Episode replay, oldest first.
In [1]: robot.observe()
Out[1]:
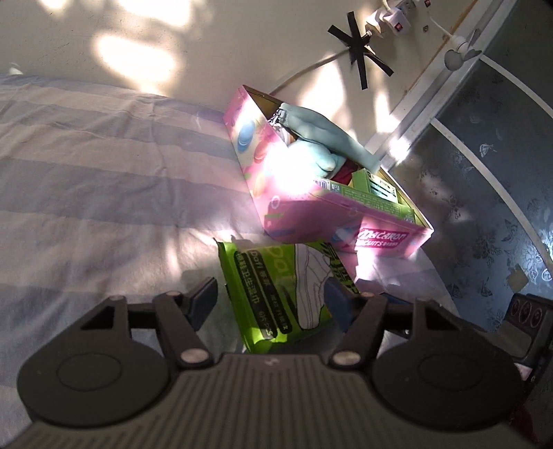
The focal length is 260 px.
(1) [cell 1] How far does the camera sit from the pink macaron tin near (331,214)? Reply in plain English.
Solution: Roughly 241 mm from the viewpoint.
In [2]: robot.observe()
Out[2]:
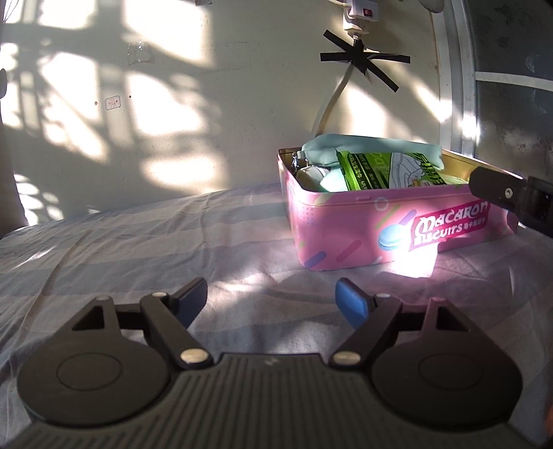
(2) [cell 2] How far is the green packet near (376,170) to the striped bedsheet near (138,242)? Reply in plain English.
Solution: Straight line: 303 mm.
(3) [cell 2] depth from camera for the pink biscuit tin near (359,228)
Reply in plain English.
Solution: Roughly 203 mm.
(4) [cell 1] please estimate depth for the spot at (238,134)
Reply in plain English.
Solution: About 350 mm.
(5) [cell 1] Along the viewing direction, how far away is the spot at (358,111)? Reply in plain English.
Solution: Roughly 589 mm.
